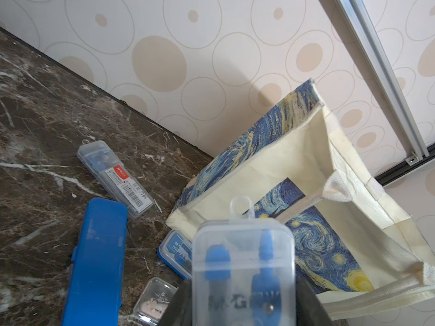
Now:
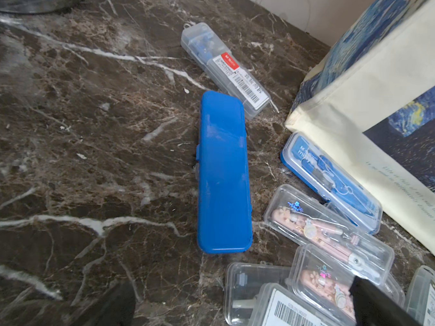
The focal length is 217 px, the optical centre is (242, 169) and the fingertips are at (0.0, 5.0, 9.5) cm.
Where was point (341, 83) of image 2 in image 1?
[201, 200]
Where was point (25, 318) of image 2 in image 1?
out of view
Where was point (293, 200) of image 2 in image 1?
[160, 291]
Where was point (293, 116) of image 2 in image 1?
[173, 216]
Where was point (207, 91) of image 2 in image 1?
[95, 197]
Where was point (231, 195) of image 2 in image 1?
[100, 293]
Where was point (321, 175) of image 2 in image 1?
[190, 265]
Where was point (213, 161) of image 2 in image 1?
[88, 261]
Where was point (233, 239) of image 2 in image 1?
out of view
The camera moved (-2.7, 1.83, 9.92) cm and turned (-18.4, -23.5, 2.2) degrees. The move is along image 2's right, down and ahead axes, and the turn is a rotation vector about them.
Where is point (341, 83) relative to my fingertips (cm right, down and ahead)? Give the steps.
In image 1: (201, 200)
Lens distortion: small
Without the rotation = (201, 200) rotated by (18.4, 23.5, -2.2) degrees = (292, 128)
Shift in x = 292 - 341 = -49 px
Pixels from centre = 292 - 242 = 50 px
Depth = (focal length * move right - pixels from centre * move ahead) / shift = (217 * (-2.7) - 50 * 9.92) / (-49) = (-585.9 - 496) / (-49) = -1081.9 / (-49) = 22.1 cm
Right of the camera: about 10.1 cm
Down from the camera: about -8.1 cm
From the fingertips = (right, down, depth) - fingertips = (10.1, -8.1, 22.1) - (0.0, 5.0, 9.5) = (10.1, -13.1, 12.6) cm
Between the fingers? no
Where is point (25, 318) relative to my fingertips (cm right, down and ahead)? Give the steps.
In image 1: out of view, so can't triangulate
Depth: about 13.5 cm
Right of the camera: about -13.6 cm
Down from the camera: about 8.7 cm
From the fingertips = (right, down, depth) - fingertips = (-13.6, 8.7, 13.5) - (0.0, 5.0, 9.5) = (-13.6, 3.7, 4.0) cm
Between the fingers? no
